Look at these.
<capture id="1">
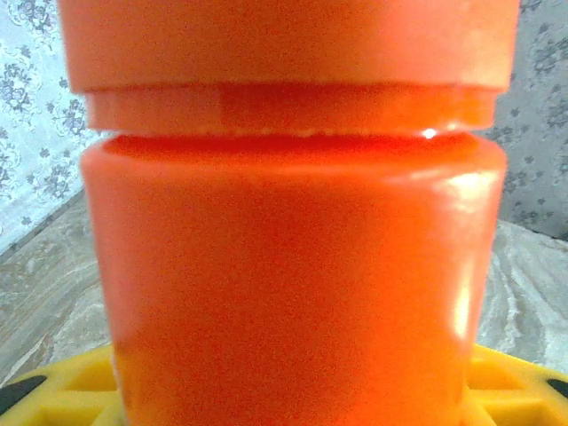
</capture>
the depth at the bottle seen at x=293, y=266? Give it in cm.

4.6 cm

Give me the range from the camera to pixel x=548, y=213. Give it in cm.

59.4 cm

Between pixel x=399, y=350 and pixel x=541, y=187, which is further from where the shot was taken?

pixel x=541, y=187

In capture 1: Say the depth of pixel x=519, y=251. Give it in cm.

51.6 cm

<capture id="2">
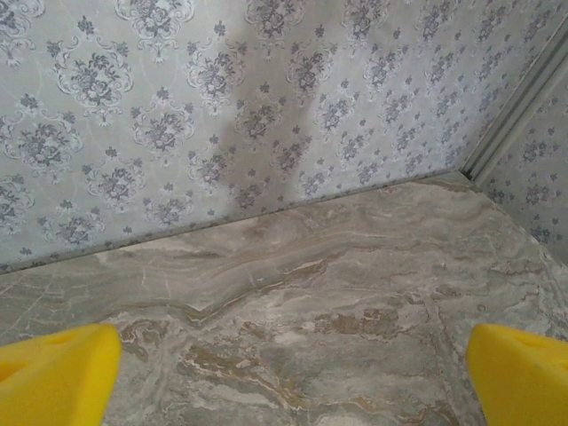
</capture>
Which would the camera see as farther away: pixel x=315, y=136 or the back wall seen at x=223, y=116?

pixel x=315, y=136

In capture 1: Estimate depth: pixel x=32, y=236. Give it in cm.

42.8 cm

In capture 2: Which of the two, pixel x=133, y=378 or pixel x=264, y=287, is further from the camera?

pixel x=264, y=287

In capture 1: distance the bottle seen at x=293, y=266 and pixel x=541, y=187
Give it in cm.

67.3 cm

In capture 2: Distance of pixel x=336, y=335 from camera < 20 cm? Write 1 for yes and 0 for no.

0

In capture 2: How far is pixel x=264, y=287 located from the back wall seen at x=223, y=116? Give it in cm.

22.4 cm

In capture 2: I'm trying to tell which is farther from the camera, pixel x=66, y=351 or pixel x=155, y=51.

pixel x=155, y=51

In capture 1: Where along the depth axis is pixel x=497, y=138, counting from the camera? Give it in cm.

54.7 cm

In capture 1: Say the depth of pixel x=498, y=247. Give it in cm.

51.6 cm

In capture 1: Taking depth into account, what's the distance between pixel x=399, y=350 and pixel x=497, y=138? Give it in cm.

60.3 cm

